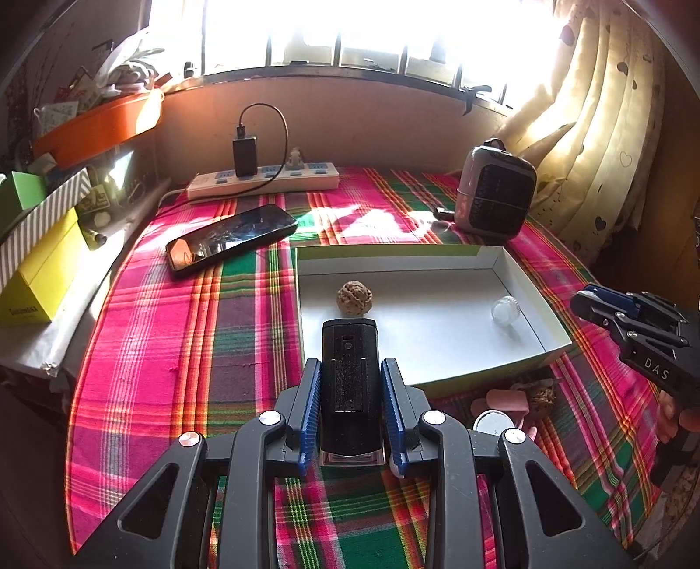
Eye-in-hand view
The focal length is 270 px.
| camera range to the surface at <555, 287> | 12.0 inches |
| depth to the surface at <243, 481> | 2.0 inches |
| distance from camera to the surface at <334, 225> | 13.3 inches |
